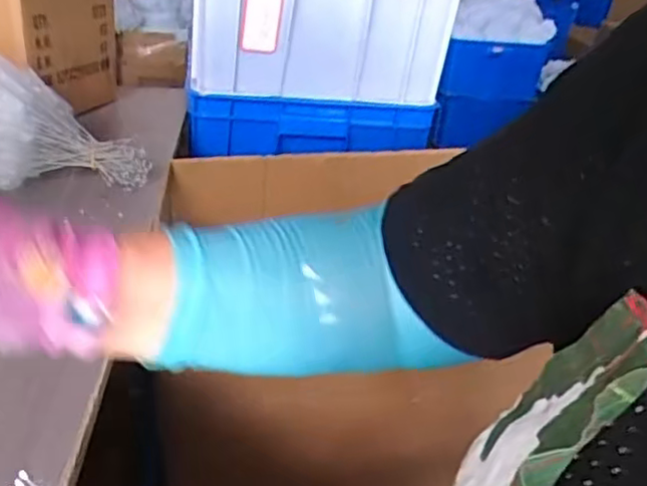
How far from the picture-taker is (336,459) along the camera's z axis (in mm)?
779

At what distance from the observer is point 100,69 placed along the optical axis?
3.427ft

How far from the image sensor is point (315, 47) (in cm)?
97.5

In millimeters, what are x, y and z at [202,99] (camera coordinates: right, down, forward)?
(-193, -225, 1011)

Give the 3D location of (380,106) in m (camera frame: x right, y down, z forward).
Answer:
(0.082, -0.210, 1.041)

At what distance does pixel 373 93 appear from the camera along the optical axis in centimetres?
103.1

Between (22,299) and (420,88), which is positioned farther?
(420,88)

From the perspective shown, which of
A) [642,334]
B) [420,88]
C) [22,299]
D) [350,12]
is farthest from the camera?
[420,88]

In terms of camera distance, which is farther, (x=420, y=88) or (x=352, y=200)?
(x=420, y=88)

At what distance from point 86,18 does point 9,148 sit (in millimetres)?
365

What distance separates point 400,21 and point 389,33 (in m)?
0.022

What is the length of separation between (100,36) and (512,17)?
6.219 feet

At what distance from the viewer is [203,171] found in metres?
0.823

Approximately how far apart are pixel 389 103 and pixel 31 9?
1.791 ft

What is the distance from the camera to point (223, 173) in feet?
2.723

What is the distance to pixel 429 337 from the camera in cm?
35.0

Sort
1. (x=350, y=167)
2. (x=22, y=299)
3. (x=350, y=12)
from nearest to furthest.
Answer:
(x=22, y=299) < (x=350, y=167) < (x=350, y=12)

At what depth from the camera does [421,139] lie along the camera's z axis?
112.1 centimetres

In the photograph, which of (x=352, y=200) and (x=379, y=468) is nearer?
(x=379, y=468)

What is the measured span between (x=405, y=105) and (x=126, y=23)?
6.652ft

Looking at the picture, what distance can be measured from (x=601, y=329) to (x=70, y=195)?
2.308ft

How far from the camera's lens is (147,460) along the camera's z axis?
73.2cm

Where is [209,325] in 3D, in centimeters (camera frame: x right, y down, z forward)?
(-5.4, 3.9, 30.1)
